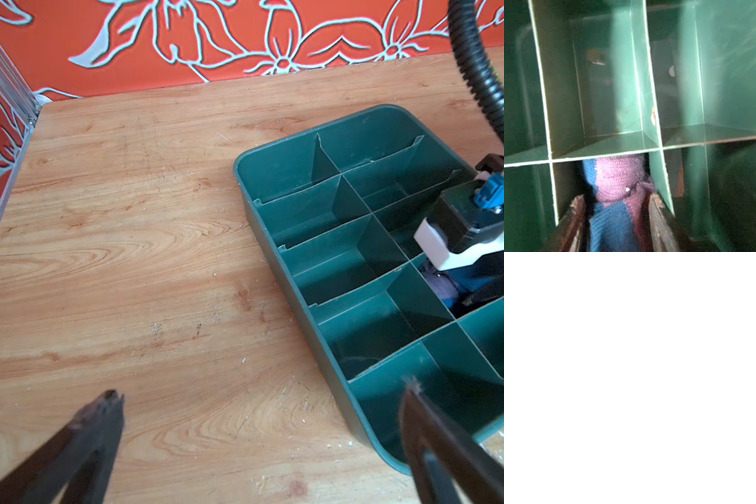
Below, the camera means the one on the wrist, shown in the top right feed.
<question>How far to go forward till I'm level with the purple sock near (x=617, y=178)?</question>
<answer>0.008 m.</answer>
